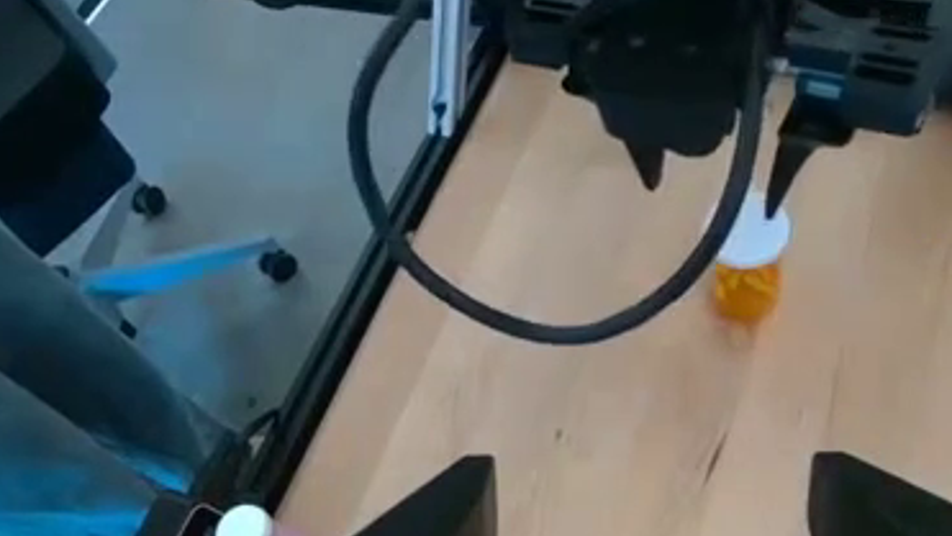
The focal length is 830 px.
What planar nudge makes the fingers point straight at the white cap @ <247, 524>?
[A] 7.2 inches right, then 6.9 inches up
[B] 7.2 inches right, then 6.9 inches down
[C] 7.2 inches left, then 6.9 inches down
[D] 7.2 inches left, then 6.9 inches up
C
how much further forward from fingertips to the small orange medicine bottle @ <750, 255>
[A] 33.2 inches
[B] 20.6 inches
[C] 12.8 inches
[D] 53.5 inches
C
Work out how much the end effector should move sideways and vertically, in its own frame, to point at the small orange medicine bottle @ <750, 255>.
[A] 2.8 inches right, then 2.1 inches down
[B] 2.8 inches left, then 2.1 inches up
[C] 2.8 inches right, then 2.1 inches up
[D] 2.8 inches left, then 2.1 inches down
A
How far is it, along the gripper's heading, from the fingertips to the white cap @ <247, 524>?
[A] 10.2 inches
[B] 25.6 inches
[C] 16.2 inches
A
